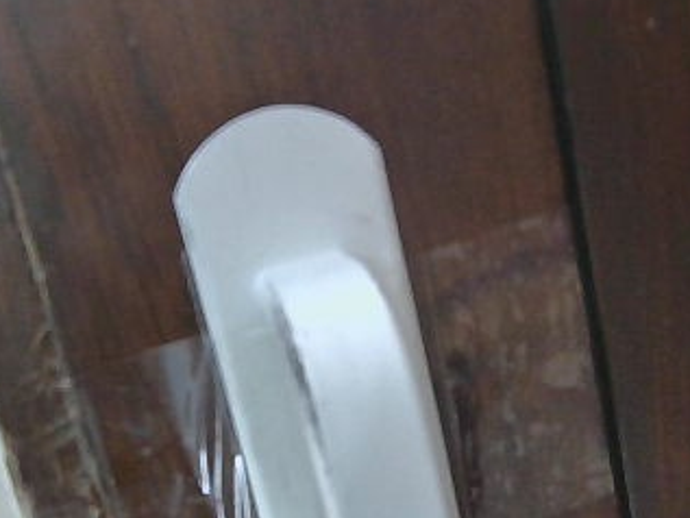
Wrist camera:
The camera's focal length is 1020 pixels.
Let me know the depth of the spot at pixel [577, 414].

around 17.3cm

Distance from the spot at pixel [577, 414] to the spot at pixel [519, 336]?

around 1.8cm

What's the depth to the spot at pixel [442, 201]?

around 16.5cm

